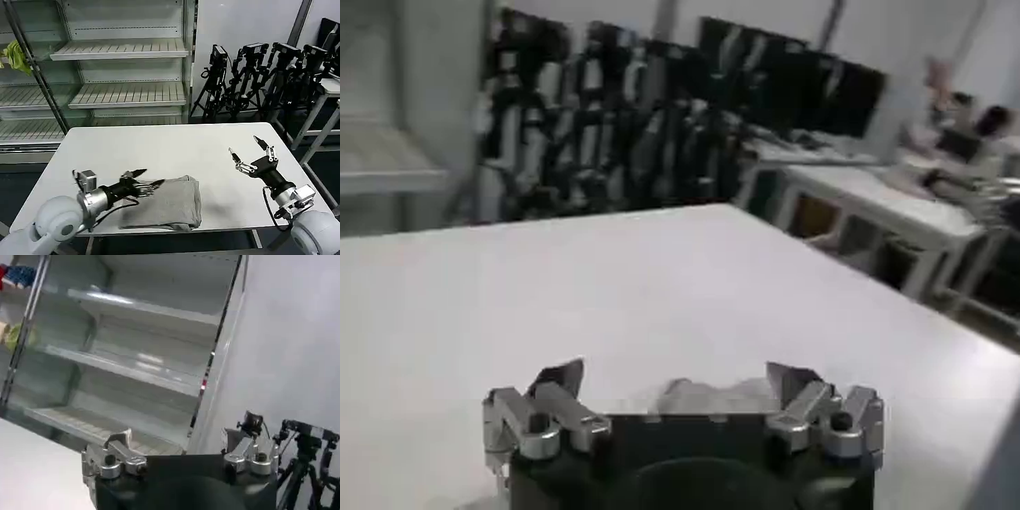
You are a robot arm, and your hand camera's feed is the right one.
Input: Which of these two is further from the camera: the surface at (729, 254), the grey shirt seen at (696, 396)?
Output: The surface at (729, 254).
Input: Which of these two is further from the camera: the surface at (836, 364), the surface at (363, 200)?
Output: The surface at (363, 200).
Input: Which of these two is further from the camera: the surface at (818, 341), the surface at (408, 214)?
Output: The surface at (408, 214).
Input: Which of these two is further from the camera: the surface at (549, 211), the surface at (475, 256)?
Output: The surface at (549, 211).
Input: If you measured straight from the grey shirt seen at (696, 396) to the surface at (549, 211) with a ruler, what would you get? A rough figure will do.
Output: ~912 millimeters.
